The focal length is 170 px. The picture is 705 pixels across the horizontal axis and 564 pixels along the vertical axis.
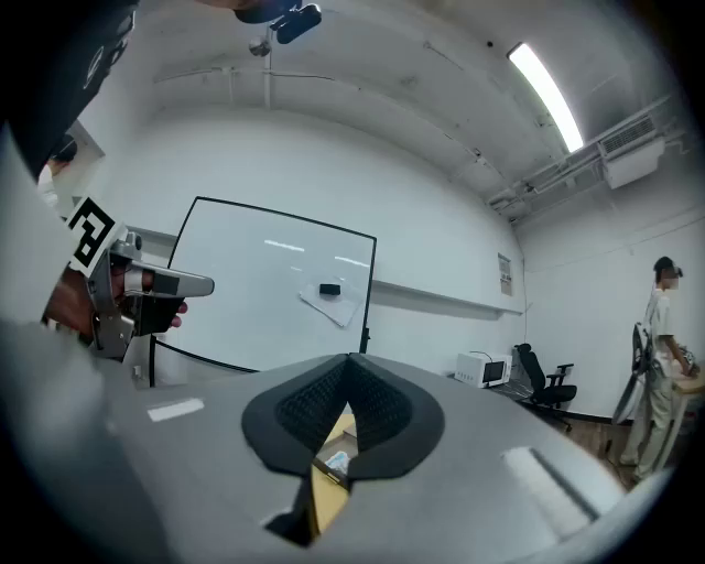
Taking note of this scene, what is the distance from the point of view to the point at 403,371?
8.3cm

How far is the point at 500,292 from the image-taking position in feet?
5.969

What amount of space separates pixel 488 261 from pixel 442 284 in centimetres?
106.1

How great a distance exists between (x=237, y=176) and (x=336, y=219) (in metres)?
0.913

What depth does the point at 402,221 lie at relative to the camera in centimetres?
145.2

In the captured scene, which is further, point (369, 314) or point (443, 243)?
point (443, 243)

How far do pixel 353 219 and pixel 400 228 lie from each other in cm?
44.8

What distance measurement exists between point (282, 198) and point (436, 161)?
2.040 meters

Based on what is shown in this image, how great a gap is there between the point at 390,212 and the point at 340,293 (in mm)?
939

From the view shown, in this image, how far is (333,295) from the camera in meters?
0.934

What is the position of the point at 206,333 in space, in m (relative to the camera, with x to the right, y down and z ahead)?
(-0.759, 0.288, 0.685)

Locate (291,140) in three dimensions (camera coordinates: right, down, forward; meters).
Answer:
(-0.587, -1.344, 1.295)

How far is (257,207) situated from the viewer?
890 millimetres

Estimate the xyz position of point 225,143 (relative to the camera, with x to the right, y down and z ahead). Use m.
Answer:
(-1.199, -1.278, 1.086)

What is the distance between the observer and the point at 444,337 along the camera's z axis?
5.062 feet

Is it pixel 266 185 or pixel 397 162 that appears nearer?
pixel 266 185

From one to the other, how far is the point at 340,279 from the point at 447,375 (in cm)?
156.9

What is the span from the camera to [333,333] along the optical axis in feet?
2.941

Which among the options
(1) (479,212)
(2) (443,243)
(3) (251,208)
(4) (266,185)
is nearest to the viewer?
(3) (251,208)

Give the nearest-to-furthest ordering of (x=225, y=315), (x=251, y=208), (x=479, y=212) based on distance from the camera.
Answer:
(x=225, y=315)
(x=251, y=208)
(x=479, y=212)

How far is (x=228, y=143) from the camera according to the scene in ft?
3.598

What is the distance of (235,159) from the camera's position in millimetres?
1095

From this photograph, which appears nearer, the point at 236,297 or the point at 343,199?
the point at 236,297
